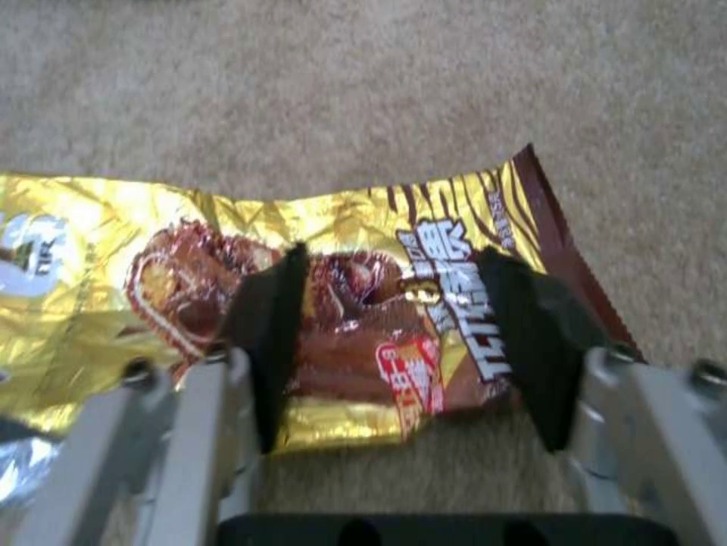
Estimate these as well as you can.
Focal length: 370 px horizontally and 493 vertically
distance from camera to the gold-brown snack wrapper at (x=152, y=227) (mm) = 127
camera-nearest of the spot at (x=482, y=229) and the spot at (x=138, y=80) = spot at (x=482, y=229)
camera-to-spot at (x=96, y=265) distance (mm) = 122
distance from camera to the spot at (x=293, y=418) (mm) = 104
the spot at (x=204, y=296) depth estimate (mm) = 117
distance camera to the spot at (x=497, y=86) (mm) = 160
